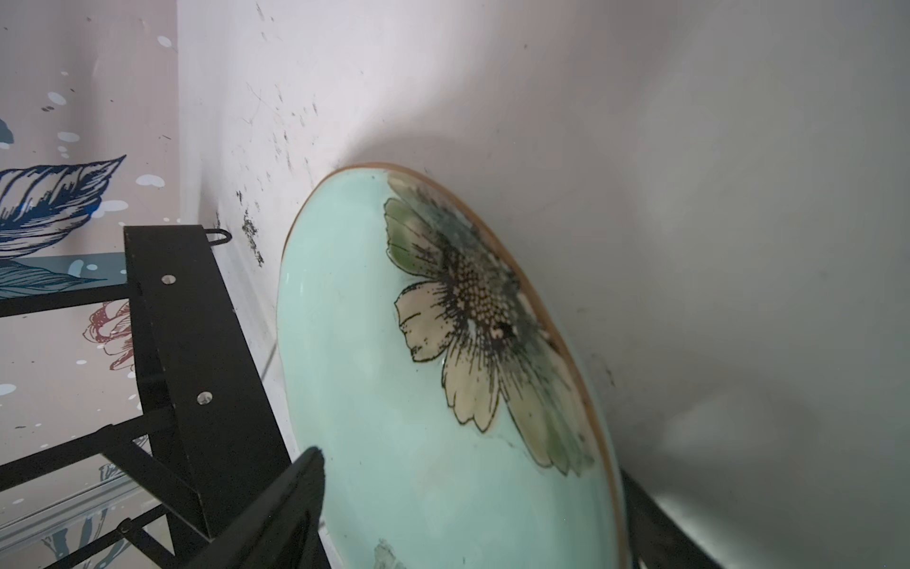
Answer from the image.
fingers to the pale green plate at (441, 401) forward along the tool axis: 3 cm
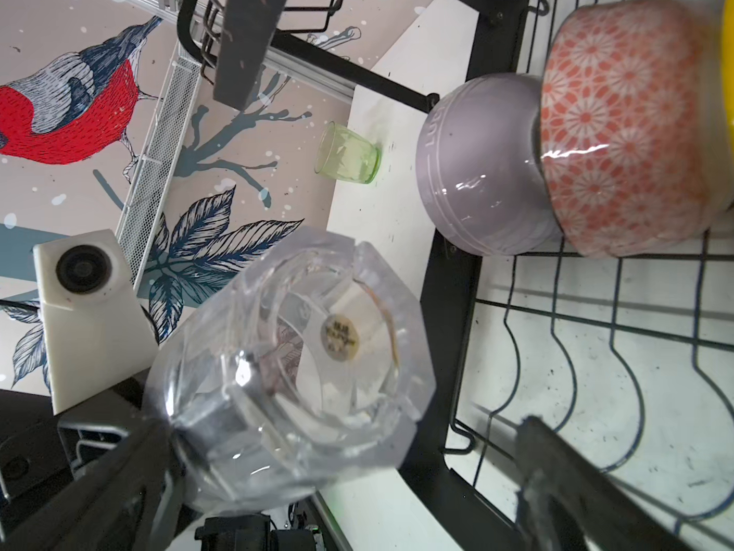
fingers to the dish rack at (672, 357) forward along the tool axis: 7 cm
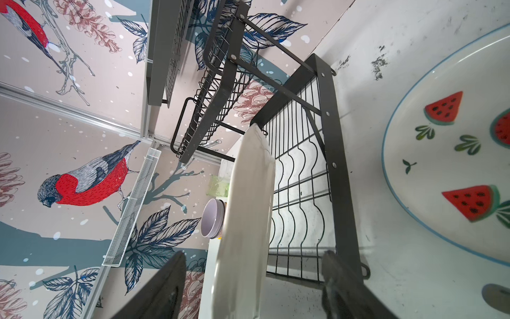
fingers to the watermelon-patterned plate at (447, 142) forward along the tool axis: 12 cm
